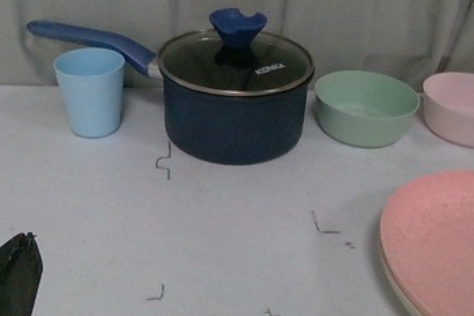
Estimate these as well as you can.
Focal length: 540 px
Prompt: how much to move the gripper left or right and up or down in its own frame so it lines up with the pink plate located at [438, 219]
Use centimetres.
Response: 20.7 cm right, then 24.6 cm down

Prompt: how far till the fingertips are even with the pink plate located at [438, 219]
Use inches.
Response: About 11.7 in

